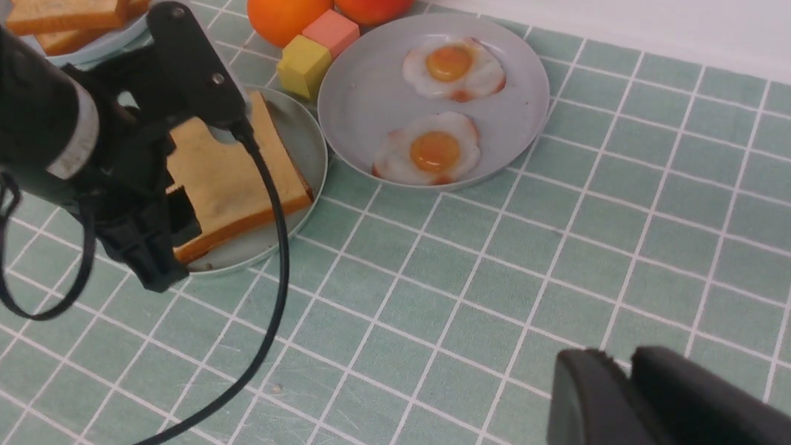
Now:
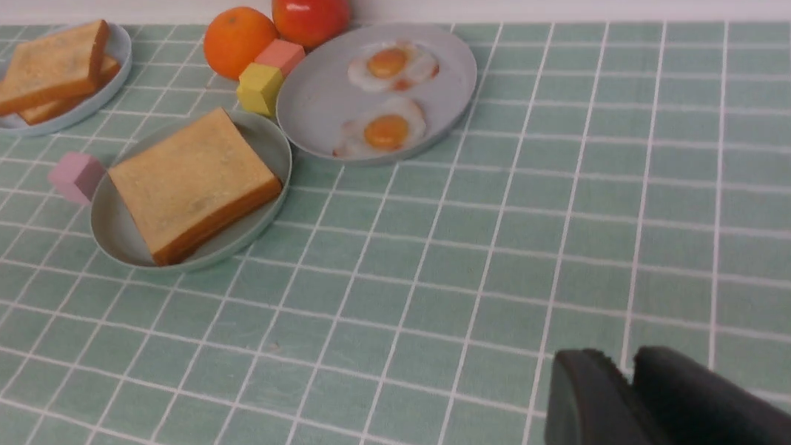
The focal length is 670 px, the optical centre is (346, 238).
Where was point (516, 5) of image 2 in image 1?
[606, 23]
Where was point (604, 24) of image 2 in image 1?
[700, 68]
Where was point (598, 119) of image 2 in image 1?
[671, 189]
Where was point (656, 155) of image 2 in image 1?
[726, 253]
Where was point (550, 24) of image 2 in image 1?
[639, 53]
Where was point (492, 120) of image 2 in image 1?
[554, 163]
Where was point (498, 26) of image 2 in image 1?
[580, 42]
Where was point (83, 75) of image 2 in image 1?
[111, 7]
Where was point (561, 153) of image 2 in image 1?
[624, 225]
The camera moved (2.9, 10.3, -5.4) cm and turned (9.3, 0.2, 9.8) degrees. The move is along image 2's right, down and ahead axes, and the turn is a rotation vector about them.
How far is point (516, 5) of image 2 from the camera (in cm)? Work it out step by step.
Same point in image 1: (606, 23)
Lens distortion: small
With the camera's turn undone = (606, 23) rotated by (-9.3, -0.2, -9.8) degrees = (563, 99)
Shift in y = 99 - 5 = 94 px
Pixels from centre = 99 - 238 = -139 px
Depth = (focal length · move down - pixels from centre · move ahead) / shift = (670 · 10.3 - (-139) · (-5.4)) / 94 = (6901 - 750.6) / 94 = 6150.4 / 94 = 65.4 cm
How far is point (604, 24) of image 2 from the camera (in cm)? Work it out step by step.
Same point in image 1: (700, 68)
Lens distortion: small
With the camera's turn undone = (700, 68) rotated by (-9.3, -0.2, -9.8) degrees = (661, 125)
Shift in y = 125 - 24 = 101 px
Pixels from centre = 125 - 238 = -113 px
Depth = (focal length · move down - pixels from centre · move ahead) / shift = (670 · 10.3 - (-113) · (-5.4)) / 101 = (6901 - 610.2) / 101 = 6290.8 / 101 = 62.3 cm
